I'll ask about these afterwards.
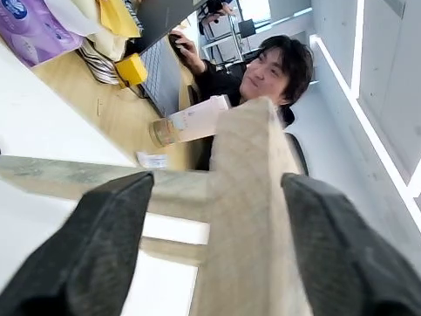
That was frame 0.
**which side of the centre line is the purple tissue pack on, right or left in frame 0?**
Left.

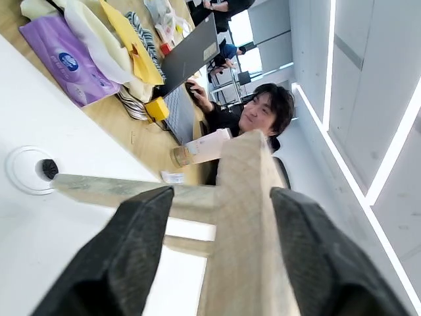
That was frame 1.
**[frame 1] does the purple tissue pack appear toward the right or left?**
Left.

